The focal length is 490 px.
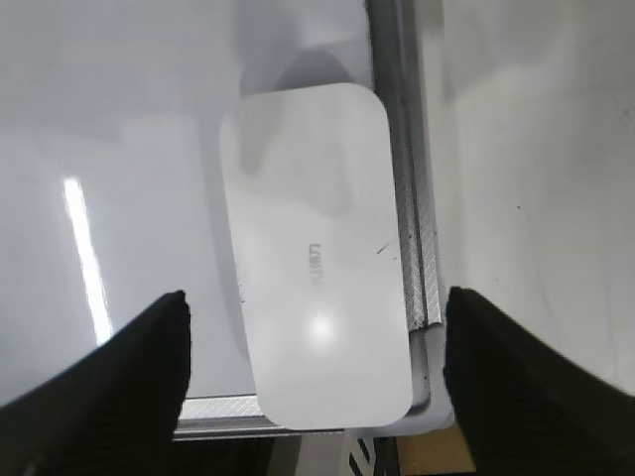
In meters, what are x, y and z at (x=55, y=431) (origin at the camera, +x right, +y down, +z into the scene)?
(-0.035, 0.028, 0.065)

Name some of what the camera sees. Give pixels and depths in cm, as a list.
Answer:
- eraser (316, 302): 18.1 cm

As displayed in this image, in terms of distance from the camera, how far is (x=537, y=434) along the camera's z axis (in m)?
0.075

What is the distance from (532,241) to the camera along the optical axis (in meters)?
0.210

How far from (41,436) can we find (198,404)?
176mm

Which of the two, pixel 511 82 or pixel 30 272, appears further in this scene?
pixel 30 272

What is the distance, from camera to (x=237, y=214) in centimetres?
18.0

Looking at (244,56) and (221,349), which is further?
(221,349)

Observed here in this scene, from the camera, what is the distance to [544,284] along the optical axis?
0.701 feet

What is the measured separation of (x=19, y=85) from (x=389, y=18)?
0.159 metres

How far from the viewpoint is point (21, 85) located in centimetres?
21.1

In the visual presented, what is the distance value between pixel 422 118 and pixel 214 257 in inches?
4.22

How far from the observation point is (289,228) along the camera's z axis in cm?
17.7

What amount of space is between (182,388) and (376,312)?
0.290 feet

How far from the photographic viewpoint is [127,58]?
204 millimetres

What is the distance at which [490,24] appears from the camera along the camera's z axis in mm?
193

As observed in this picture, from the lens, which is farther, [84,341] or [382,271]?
[84,341]

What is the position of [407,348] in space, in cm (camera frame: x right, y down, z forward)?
(3.3, 4.8, 18.3)
